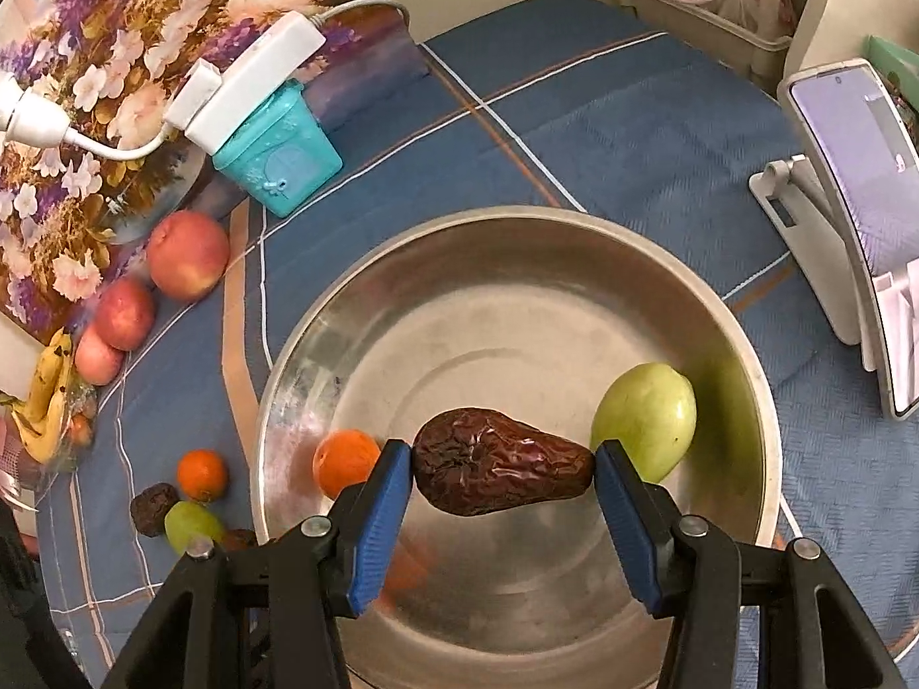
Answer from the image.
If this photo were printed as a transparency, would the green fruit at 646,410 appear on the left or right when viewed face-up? right
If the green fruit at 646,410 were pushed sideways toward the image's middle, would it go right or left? left
